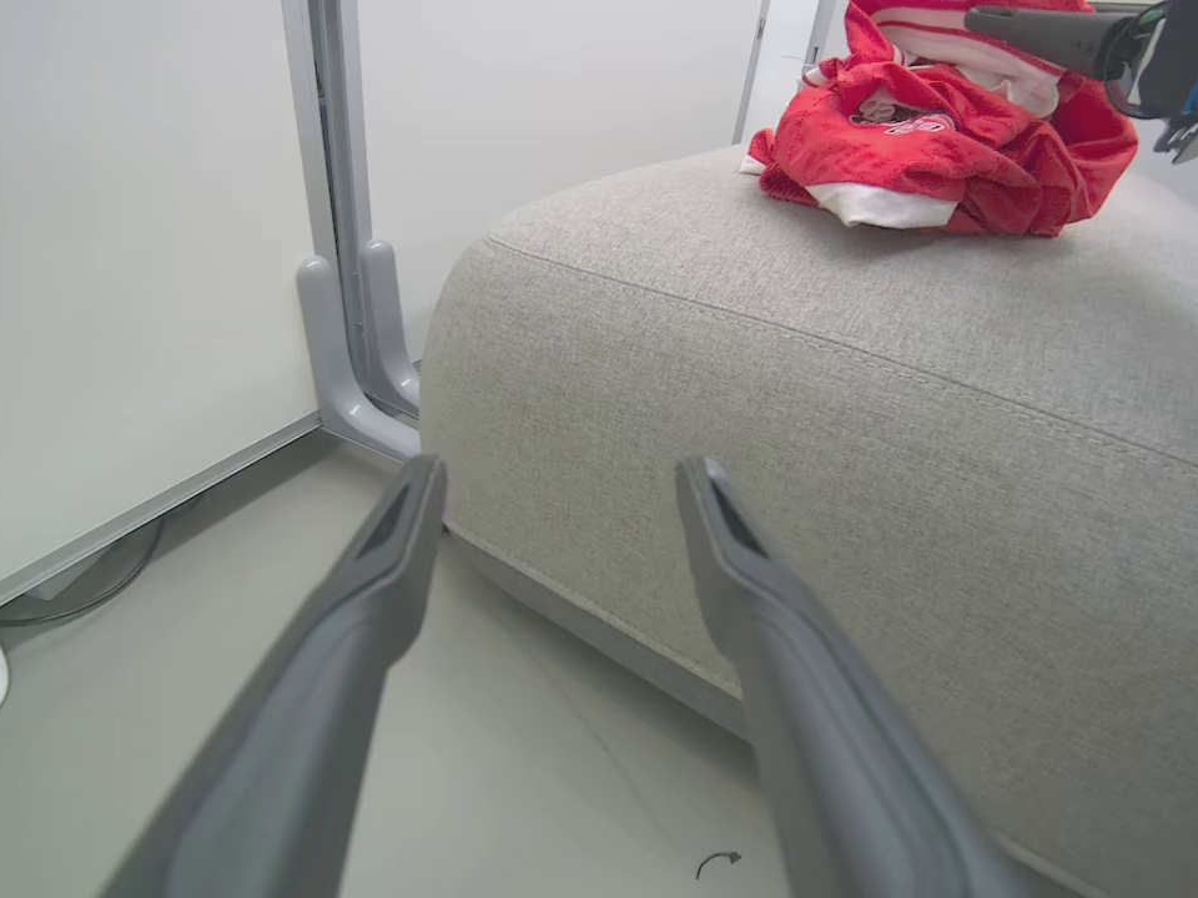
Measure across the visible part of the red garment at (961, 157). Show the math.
Physical span: about 16.0 cm
Opposite edges: (823, 62), (1062, 226)
Span in pixels = sqrt((1062 - 823)^2 + (226 - 62)^2) = 290 px
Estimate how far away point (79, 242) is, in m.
0.410
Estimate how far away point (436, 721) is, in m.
0.465
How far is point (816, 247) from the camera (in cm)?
32.9
